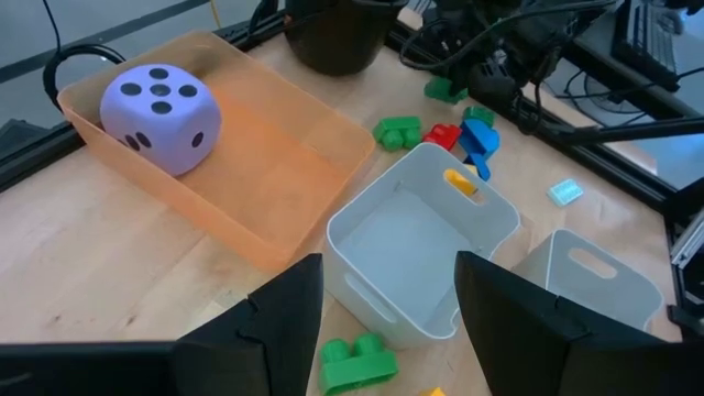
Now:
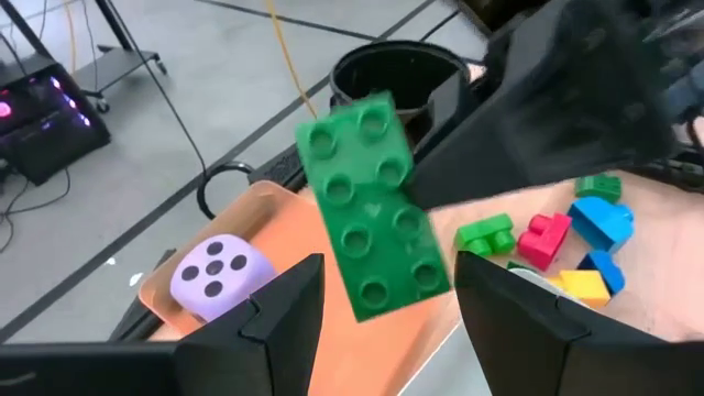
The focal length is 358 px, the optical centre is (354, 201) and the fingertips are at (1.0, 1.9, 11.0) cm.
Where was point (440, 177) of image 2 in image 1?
out of view
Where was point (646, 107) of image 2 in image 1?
out of view
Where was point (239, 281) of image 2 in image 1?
[188, 107]
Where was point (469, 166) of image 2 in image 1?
out of view
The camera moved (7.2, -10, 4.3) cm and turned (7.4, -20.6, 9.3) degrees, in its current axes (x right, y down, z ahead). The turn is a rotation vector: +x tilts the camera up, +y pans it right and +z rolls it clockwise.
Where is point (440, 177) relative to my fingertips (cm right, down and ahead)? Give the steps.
Match in image 1: out of view, so can't triangulate
Depth ~ 10.7 cm
Right of the camera = (x - centre x) * depth / focal length = (440 - 354) * 10.7 / 358 = 2.6 cm
Down from the camera = (y - centre y) * depth / focal length = (177 - 201) * 10.7 / 358 = -0.7 cm
From the fingertips = (right, down, depth) - fingertips = (2.6, -0.7, 10.7) - (1.0, 1.9, 11.0) = (1.6, -2.6, -0.3) cm
Would closing now pinch that exact spot? no
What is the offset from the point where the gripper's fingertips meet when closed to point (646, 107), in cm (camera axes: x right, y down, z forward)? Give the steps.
Match in image 1: out of view, so can't triangulate
Depth ~ 10.6 cm
Right of the camera ~ 8.8 cm
Down from the camera ~ -2.8 cm
From the fingertips = (right, down, depth) - fingertips = (8.8, -2.8, 10.6) - (1.0, 1.9, 11.0) = (7.8, -4.7, -0.4) cm
Would closing now pinch that exact spot? no
